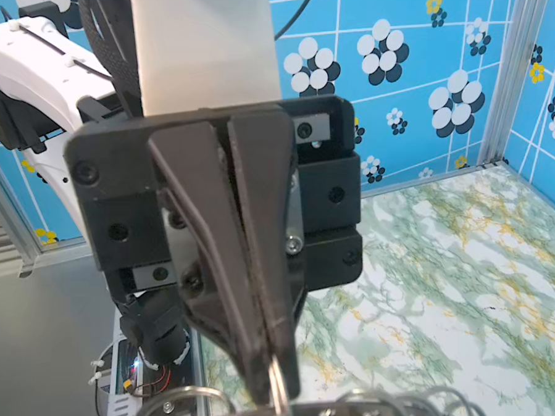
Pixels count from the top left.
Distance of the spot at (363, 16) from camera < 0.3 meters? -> no
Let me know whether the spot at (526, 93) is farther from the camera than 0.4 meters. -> yes
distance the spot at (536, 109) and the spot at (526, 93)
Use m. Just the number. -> 0.040
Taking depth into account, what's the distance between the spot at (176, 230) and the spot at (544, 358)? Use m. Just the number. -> 0.616
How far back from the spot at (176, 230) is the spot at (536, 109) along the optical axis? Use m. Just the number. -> 0.699
